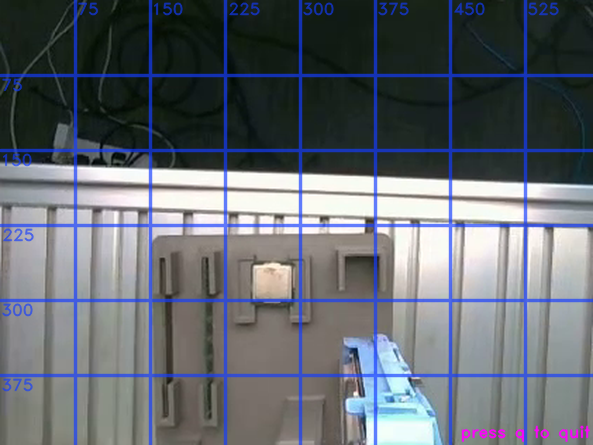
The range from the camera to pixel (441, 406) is 0.48 m.
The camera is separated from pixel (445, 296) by 0.48 m.
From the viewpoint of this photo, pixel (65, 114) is 1.38 m away.
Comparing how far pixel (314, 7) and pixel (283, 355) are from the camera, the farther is pixel (314, 7).
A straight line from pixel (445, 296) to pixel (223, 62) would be 1.02 m long.
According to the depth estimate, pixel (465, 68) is 1.31 m from the camera.
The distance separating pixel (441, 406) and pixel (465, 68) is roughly 1.03 m.
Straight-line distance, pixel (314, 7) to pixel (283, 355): 1.06 m.
